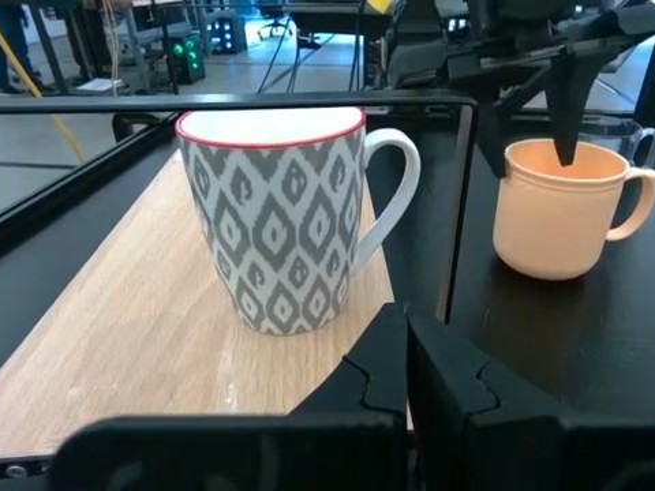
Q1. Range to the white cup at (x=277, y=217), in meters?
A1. Its depth is about 0.189 m.

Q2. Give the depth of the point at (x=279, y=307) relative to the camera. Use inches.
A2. That's 8.7 in.

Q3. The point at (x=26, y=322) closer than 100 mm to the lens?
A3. No.

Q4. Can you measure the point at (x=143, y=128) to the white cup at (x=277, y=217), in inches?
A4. Straight line: 22.0 in.

